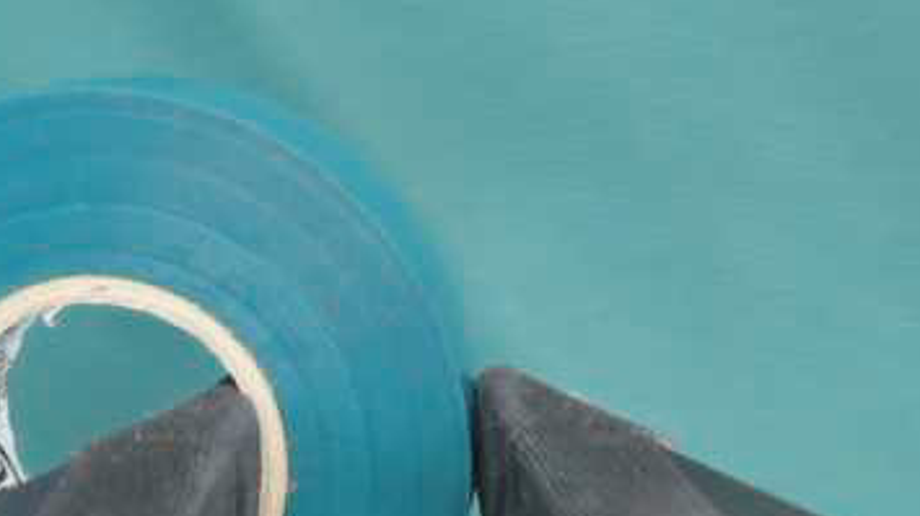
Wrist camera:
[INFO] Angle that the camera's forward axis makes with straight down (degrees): 9°
